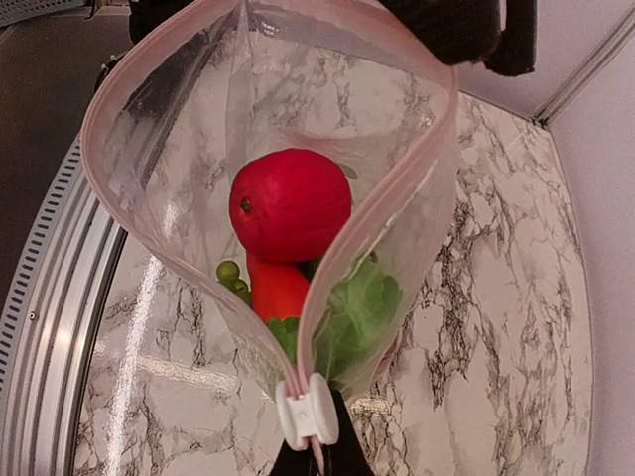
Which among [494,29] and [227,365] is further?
[227,365]

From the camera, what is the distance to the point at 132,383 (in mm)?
295

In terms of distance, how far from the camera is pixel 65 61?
1.459ft

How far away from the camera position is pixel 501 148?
1.760 feet

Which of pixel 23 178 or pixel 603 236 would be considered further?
pixel 603 236

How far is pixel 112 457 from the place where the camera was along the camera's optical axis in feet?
0.845

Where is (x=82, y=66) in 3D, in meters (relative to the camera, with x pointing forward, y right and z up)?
(0.445, -0.385, 0.287)

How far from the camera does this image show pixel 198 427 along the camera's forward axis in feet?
0.956

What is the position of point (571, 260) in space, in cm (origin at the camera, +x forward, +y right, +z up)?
(47.2, 45.5, -4.3)

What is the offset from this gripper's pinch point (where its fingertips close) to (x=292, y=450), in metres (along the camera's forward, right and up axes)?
(-0.028, -0.005, 0.004)

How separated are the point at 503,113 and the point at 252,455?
0.711 meters

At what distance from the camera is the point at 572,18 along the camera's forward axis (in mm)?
431

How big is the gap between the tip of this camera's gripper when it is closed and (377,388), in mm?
281

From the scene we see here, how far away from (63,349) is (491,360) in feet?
1.660

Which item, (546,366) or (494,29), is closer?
(494,29)

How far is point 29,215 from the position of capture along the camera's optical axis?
335mm

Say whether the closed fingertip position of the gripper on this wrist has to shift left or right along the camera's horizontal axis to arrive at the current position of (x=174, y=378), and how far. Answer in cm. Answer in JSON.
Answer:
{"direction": "left", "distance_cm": 13.7}

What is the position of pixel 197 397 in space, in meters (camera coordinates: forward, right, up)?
(0.304, -0.111, -0.161)

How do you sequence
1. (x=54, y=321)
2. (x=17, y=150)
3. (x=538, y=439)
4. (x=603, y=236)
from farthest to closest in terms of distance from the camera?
1. (x=603, y=236)
2. (x=17, y=150)
3. (x=538, y=439)
4. (x=54, y=321)

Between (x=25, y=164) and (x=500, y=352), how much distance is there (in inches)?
27.48

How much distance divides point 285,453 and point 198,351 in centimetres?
28.7

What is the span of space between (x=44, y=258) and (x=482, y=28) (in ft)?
1.461

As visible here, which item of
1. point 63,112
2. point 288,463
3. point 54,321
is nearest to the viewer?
point 288,463

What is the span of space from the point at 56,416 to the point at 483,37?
43.7 centimetres

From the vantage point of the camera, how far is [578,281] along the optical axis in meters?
0.458

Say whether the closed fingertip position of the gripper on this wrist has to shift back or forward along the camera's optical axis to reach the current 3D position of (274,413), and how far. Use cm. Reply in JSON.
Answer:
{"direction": "forward", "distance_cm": 21.9}

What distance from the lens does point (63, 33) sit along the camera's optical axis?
0.475 meters
